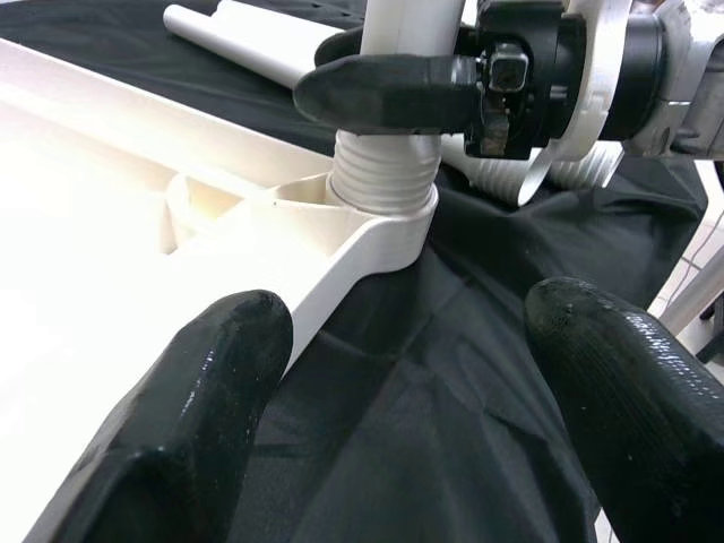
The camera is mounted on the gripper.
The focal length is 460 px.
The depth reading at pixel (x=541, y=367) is 9.2 cm.
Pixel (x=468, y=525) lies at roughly 14.4 cm from the camera.
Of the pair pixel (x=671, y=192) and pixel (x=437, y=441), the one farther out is pixel (x=671, y=192).
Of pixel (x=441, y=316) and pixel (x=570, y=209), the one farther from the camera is pixel (x=570, y=209).
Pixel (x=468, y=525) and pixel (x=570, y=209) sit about 19.2 cm from each other.
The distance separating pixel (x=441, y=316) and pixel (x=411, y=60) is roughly 10.6 cm.
